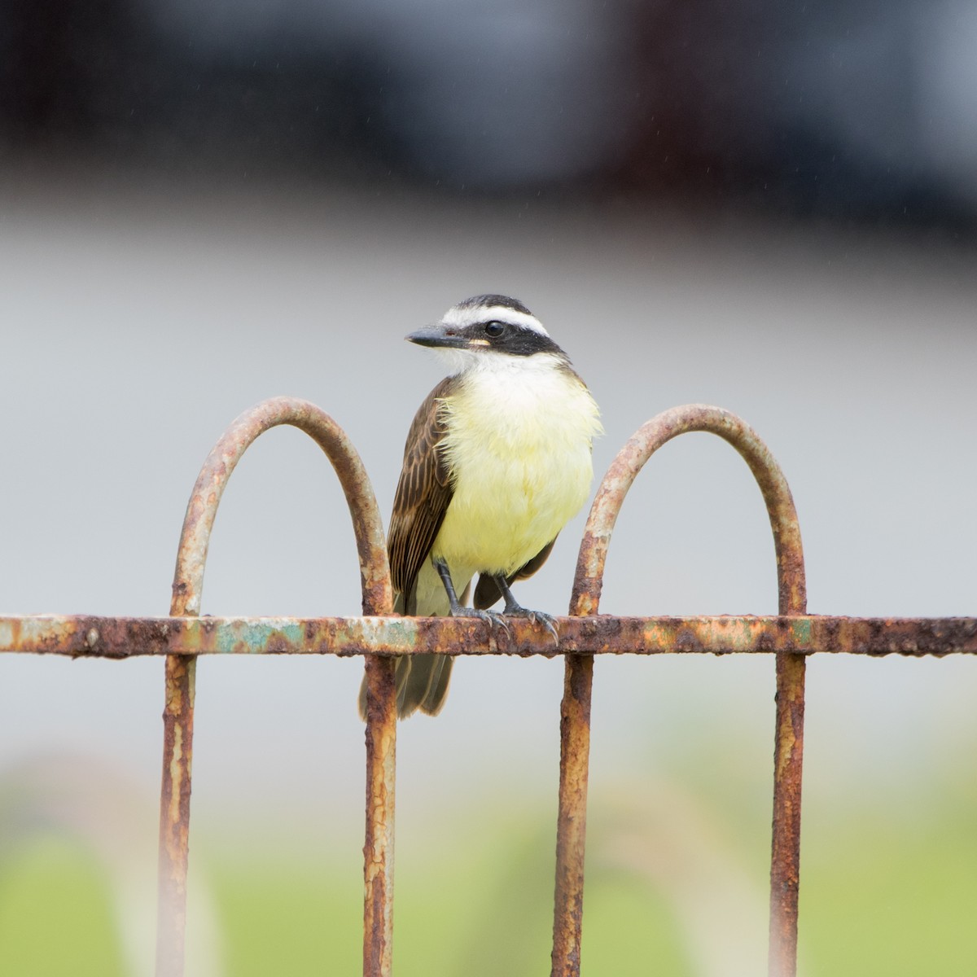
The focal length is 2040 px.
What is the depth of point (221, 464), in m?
0.602
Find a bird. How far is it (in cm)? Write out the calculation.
Location: (485, 479)
Endpoints: (424, 710), (527, 308)
Apparent size = sqrt((527 - 424)**2 + (710 - 308)**2) = 415 px
Actual size ~ 19.0 cm
Depth = focal length * actual size / apparent size = 2040 * 19.0 / 415 = 93.4 cm
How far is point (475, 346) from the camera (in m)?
0.943
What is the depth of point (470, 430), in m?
0.928
